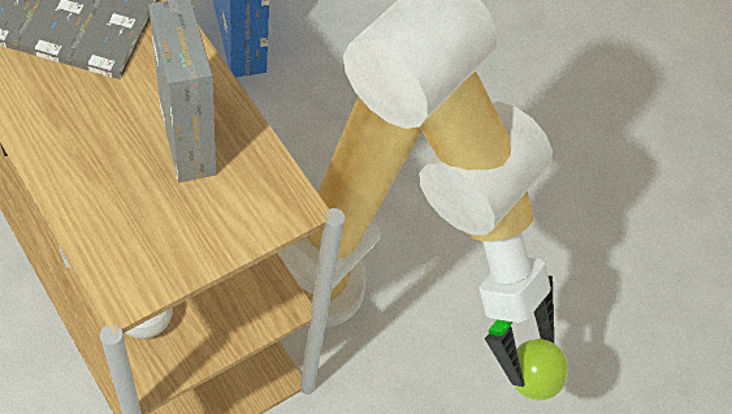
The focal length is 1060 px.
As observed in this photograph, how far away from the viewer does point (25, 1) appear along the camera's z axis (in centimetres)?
113.6

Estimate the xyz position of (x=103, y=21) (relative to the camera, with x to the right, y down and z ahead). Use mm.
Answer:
(-283, -200, 1134)

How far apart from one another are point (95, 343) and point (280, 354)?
0.337 m

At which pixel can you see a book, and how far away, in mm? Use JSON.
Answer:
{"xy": [60, 11], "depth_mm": 1135}

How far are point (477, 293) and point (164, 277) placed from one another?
68.4cm

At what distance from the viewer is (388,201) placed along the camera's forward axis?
1.649 metres

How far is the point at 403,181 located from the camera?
5.479 ft

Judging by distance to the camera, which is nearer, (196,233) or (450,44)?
(450,44)

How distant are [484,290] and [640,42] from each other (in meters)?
0.833

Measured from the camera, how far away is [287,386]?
4.832 ft

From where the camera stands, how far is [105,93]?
1.105 metres

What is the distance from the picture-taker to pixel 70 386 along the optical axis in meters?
1.451

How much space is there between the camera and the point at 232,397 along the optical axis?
1.456 m

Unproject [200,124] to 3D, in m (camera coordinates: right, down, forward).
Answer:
(-0.154, -0.077, 0.983)

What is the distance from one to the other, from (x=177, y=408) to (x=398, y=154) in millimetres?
542

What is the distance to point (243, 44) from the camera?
1666 millimetres
